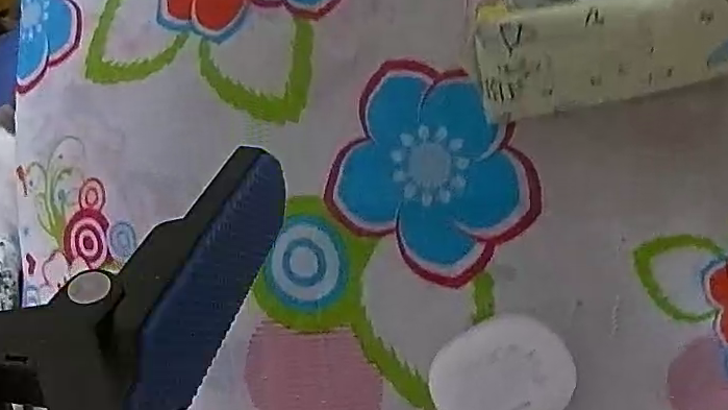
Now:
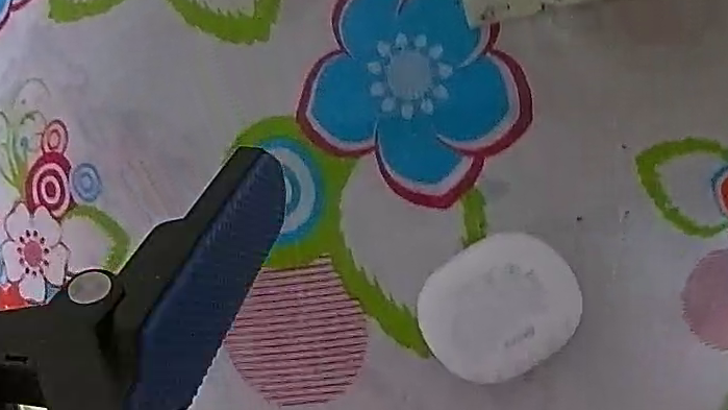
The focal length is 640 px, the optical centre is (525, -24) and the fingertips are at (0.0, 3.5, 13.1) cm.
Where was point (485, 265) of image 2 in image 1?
[491, 344]
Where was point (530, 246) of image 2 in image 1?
[532, 329]
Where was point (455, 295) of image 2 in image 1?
[463, 369]
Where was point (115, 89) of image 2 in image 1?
[151, 154]
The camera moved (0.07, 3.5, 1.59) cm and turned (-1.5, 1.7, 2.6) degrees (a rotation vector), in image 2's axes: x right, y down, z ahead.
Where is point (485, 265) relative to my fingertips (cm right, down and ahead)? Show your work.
Match in image 1: (491, 344)
Lens distortion: too large to triangulate
Depth by eye ≈ 18.9 cm
Right of the camera ≈ -1.3 cm
Down from the camera ≈ 9.2 cm
Offset = (right, down, depth) - fingertips = (-1.3, 9.2, 18.9) - (0.0, 3.5, 13.1) = (-1.3, 5.7, 5.8) cm
Between the fingers? no
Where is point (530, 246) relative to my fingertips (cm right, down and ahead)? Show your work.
Match in image 1: (532, 329)
Lens distortion: too large to triangulate
Depth by eye ≈ 19.5 cm
Right of the camera ≈ 0.2 cm
Down from the camera ≈ 8.8 cm
Offset = (right, down, depth) - fingertips = (0.2, 8.8, 19.5) - (0.0, 3.5, 13.1) = (0.2, 5.3, 6.4) cm
Between the fingers? no
